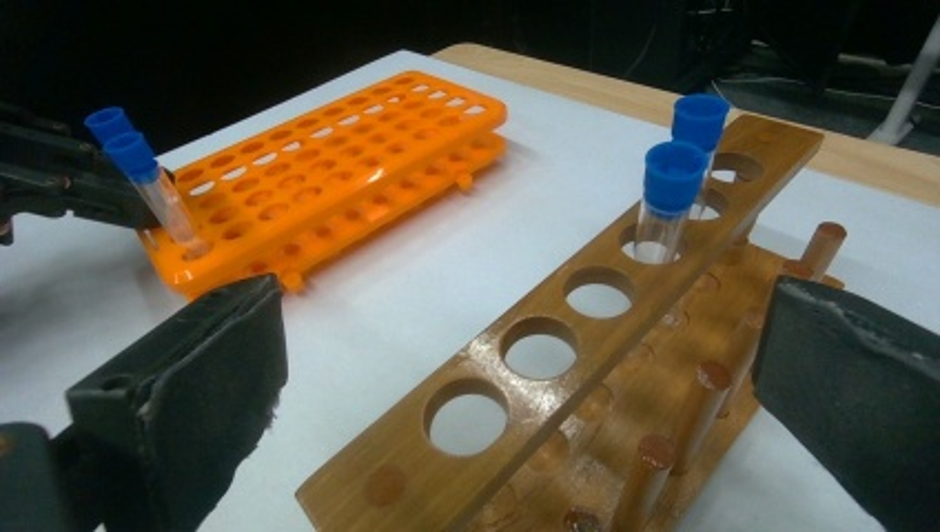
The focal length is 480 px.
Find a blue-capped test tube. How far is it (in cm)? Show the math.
Location: (677, 160)
Edge pixels: (644, 199), (690, 206)
Span in the image = √((690 − 644)² + (206 − 199)²) = 47 px
Real span ≈ 1.3 cm
Distance from the camera = focal length × real span / span in the image = 480 × 1.3 / 47 = 13.3 cm
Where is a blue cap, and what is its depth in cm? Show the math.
Location: (699, 116)
Edge pixels: (675, 112), (723, 128)
Span in the image = √((723 − 675)² + (128 − 112)²) = 51 px
Real span ≈ 1.6 cm
Distance from the camera = focal length × real span / span in the image = 480 × 1.6 / 51 = 15.1 cm
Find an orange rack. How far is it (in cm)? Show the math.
Location: (295, 193)
Edge pixels: (155, 265), (505, 113)
Span in the image = √((505 − 155)² + (265 − 113)²) = 382 px
Real span ≈ 23.6 cm
Distance from the camera = focal length × real span / span in the image = 480 × 23.6 / 382 = 29.7 cm
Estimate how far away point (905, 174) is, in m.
0.34
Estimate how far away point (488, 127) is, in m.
0.34
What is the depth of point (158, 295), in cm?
31.3
